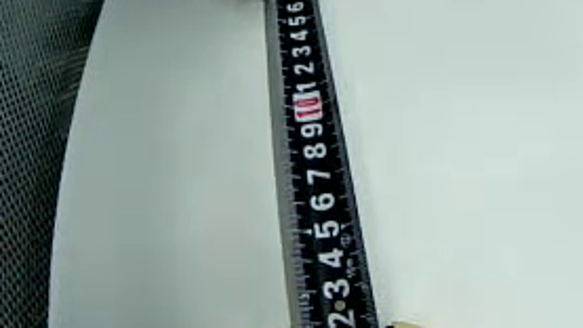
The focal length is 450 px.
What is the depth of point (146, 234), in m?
0.158
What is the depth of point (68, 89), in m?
0.225
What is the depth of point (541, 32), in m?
0.195
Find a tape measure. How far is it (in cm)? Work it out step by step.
Location: (323, 234)
Endpoints: (279, 191), (349, 180)
Size in the image = √((349 - 279)² + (191 - 180)²) = 71 px
Real size ≈ 2.5 cm
Depth = focal length · real size / size in the image = 450 · 2.5 / 71 = 15.8 cm
